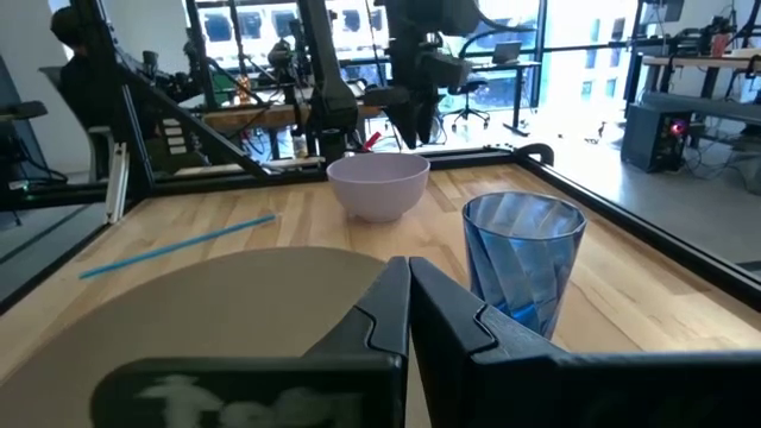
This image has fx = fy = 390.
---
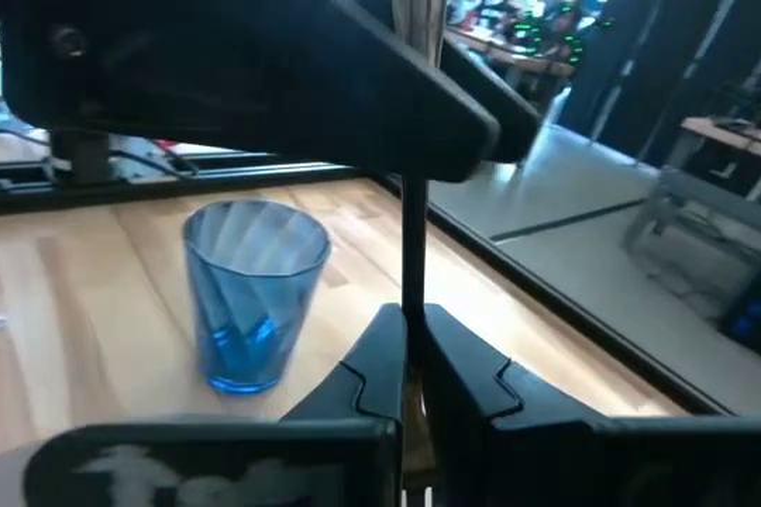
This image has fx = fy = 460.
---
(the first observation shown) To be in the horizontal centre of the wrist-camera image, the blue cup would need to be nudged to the left.
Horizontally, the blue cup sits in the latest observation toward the left.
